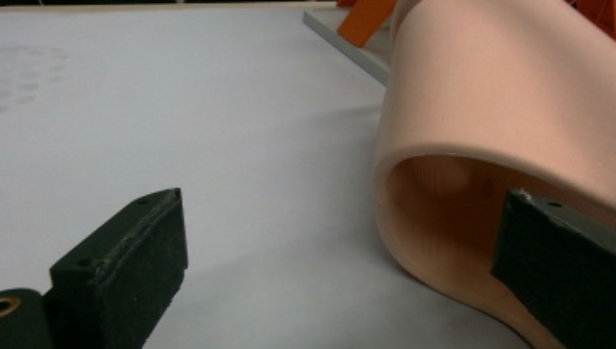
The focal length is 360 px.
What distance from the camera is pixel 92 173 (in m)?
0.18

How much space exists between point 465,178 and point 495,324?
7.6cm

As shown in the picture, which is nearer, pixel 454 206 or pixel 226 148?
pixel 454 206

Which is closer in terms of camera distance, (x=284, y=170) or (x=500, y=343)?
(x=500, y=343)

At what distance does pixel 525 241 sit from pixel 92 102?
0.822 feet

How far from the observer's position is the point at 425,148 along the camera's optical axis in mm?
116

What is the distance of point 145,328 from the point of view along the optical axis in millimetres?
74

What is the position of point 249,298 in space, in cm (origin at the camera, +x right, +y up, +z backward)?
(-2.3, -4.9, -14.1)

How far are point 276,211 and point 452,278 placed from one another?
85 millimetres

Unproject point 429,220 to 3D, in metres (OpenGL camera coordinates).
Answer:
(0.056, -0.021, -0.168)

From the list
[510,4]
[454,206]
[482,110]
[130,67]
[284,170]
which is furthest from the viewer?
[130,67]

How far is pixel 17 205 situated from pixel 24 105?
0.09 metres

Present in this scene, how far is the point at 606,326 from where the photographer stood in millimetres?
66

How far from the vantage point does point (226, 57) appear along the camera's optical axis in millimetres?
308

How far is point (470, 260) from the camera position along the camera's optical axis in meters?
0.16

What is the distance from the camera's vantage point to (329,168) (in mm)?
209

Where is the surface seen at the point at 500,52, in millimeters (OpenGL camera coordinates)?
(75, 47, -140)

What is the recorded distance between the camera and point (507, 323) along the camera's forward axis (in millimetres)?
142

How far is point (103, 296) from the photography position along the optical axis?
0.197 feet

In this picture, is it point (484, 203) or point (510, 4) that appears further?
point (484, 203)

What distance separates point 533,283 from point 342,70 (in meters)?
0.26

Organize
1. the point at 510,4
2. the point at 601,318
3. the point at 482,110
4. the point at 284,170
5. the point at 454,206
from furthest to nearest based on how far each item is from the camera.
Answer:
the point at 284,170
the point at 454,206
the point at 510,4
the point at 482,110
the point at 601,318

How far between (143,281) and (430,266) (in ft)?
0.39
